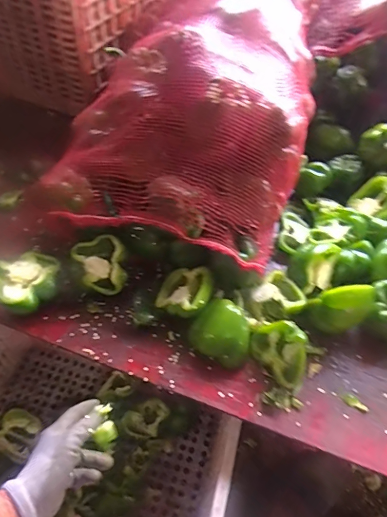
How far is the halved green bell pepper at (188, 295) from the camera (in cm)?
57.4
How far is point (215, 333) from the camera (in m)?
0.518
